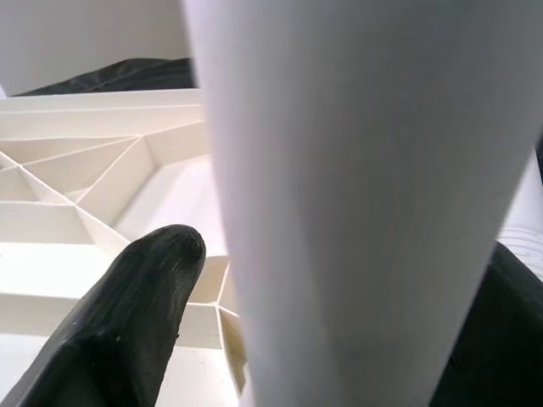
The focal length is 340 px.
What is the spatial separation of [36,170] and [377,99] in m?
0.300

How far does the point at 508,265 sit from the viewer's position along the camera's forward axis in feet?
0.217

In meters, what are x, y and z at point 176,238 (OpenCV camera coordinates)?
(-0.023, 0.010, 0.084)

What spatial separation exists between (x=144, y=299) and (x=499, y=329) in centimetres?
6.6

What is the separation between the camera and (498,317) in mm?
64

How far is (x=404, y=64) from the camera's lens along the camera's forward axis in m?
0.049

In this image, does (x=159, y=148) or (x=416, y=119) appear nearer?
(x=416, y=119)

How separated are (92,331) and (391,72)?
0.063 m

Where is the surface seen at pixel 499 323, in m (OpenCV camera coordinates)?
(0.043, 0.023, 0.064)

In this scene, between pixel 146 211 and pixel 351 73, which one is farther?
pixel 146 211

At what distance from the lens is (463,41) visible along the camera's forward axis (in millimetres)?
50

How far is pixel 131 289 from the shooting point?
0.064 metres

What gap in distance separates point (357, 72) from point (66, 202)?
23.8cm

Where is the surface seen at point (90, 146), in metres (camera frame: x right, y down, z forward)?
(-0.160, -0.046, 0.305)

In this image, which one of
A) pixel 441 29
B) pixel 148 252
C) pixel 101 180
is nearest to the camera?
pixel 441 29

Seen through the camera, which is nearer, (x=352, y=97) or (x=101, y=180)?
(x=352, y=97)

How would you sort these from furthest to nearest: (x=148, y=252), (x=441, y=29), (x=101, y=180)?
(x=101, y=180)
(x=148, y=252)
(x=441, y=29)

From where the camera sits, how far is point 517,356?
60mm

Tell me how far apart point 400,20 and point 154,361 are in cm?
7.2

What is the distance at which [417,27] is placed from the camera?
1.86 inches

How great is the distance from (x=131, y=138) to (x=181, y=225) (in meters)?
0.224

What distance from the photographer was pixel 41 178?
27.1cm

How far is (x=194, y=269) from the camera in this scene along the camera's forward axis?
92mm
